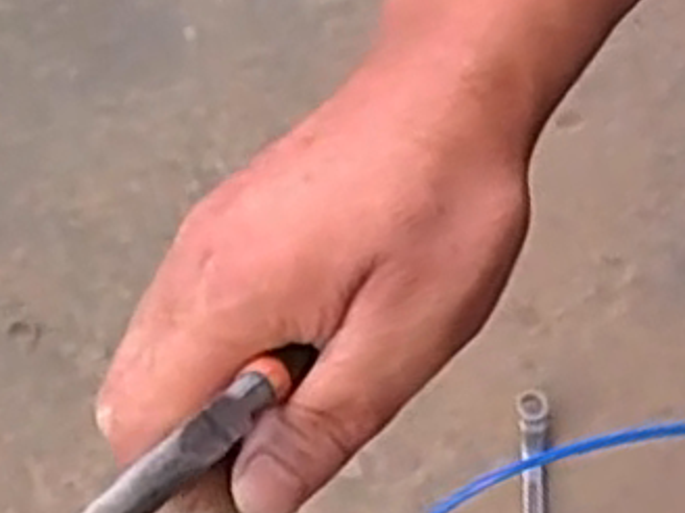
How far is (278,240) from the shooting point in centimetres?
33.7

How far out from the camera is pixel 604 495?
66.3 centimetres

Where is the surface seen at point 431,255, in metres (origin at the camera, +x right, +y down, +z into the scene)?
(0.022, 0.000, 0.341)

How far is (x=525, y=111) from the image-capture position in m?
0.361

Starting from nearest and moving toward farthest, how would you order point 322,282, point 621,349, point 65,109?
1. point 322,282
2. point 621,349
3. point 65,109

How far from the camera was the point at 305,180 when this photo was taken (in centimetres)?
34.4

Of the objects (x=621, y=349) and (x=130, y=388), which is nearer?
(x=130, y=388)

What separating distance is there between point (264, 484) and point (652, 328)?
38.2 centimetres

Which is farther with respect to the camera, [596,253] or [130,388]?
[596,253]

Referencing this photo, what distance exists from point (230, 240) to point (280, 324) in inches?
0.97

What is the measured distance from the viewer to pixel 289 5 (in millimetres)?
764

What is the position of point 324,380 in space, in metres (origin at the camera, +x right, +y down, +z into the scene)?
(-0.004, 0.031, 0.339)

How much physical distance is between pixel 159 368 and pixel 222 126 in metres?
0.403

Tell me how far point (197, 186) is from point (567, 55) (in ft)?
1.230

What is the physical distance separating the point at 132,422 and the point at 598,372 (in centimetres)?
37.9

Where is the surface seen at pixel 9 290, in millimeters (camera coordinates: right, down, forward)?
(-172, 18, 716)

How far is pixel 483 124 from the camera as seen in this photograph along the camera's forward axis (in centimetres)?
35.4

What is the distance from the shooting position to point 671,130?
28.42 inches

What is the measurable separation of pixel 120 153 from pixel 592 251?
0.256 meters

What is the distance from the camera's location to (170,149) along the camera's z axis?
0.732m

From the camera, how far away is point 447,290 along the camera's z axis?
1.121 feet

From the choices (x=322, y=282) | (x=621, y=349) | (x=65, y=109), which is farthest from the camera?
(x=65, y=109)
